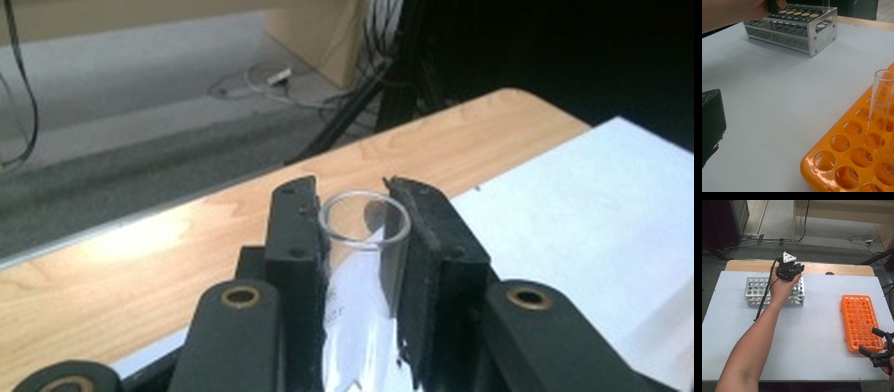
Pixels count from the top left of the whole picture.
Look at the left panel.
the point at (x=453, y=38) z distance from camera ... 53.7 inches
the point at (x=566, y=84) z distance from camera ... 46.3 inches
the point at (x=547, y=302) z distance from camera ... 2.9 inches
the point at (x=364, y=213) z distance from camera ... 3.8 inches
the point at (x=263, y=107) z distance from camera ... 67.5 inches
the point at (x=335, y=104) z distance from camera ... 69.7 inches
